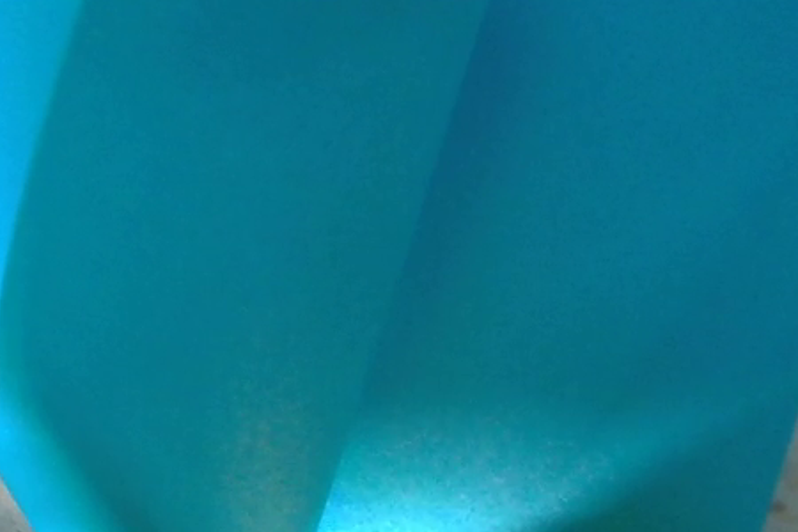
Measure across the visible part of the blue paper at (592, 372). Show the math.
True size ≈ 3.5 cm
Endpoints: (393, 304), (785, 438)
Apparent size = √((785 − 393)² + (438 − 304)²) = 414 px
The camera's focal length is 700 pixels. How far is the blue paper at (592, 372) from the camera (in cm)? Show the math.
Depth = focal length × true size / apparent size = 700 × 3.5 / 414 = 5.9 cm
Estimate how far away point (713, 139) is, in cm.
4.9
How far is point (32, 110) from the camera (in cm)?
7.1
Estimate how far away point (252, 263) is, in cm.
6.9
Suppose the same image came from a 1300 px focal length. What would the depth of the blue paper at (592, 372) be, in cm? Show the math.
Depth = focal length × true size / apparent size = 1300 × 3.5 / 414 = 11.0 cm
